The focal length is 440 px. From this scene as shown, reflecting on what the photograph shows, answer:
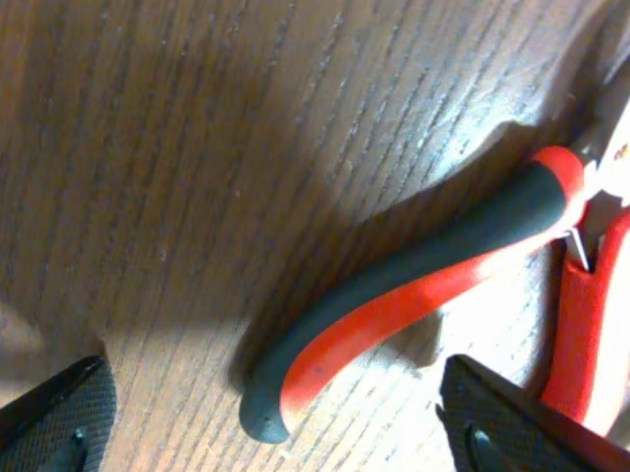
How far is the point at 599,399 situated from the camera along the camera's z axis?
3.99 inches

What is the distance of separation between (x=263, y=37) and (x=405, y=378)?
0.269 ft

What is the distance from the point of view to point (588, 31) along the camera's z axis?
0.077 metres

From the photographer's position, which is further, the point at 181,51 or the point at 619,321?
the point at 619,321

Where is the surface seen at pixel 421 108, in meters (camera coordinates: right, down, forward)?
(0.018, -0.022, 0.079)

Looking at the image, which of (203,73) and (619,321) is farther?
(619,321)

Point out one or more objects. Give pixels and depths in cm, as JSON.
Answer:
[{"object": "pliers", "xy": [422, 287], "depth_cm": 8.1}]

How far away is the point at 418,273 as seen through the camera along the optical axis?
0.081m

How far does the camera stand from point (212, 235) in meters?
0.084

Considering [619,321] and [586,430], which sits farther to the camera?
[619,321]

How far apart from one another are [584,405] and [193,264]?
3.56 inches

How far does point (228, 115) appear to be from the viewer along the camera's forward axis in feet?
0.243

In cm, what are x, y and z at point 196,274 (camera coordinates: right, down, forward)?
(-2.4, 0.8, 8.7)

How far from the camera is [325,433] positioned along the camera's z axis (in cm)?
11.3

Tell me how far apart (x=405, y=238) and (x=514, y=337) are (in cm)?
4.0

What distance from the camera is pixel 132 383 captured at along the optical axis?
9.7cm

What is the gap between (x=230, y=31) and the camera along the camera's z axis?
0.224 ft

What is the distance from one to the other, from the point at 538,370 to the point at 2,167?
0.125m
